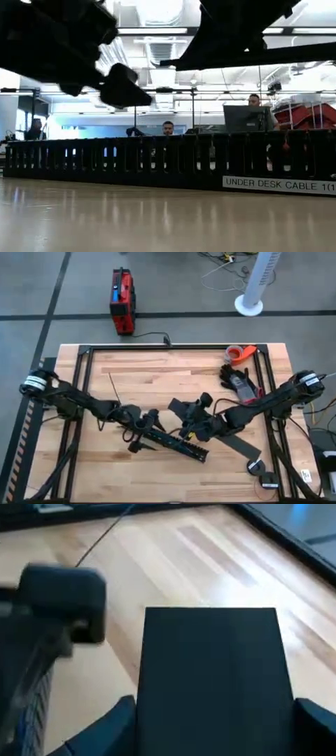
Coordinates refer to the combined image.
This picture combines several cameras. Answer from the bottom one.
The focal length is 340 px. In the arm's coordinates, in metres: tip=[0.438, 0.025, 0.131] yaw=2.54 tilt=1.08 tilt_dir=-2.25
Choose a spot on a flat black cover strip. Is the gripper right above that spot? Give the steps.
Flat black cover strip: at (215, 714)
Going straight down, the gripper lands at: (229, 718)
Offset right in the image: about -0.007 m
Offset up in the image: about -0.006 m
Image right, in the arm's axes = (cos(yaw), sin(yaw)) = (cos(2.54), sin(2.54)) = (-0.824, 0.566)
Image up, in the arm's axes = (-sin(yaw), cos(yaw)) = (-0.566, -0.824)
Move = offset right * image right + offset up * image up = -0.007 * (-0.824, 0.566) + (-0.006) * (-0.566, -0.824) = (0.009, 0.001) m
Goal = tip + move = (0.438, 0.025) + (0.009, 0.001) = (0.447, 0.026) m
Distance to move = sqrt(0.009^2 + 0.001^2) = 0.009 m
Lined up (within 0.02 m)? 0.009 < 0.02, so yes
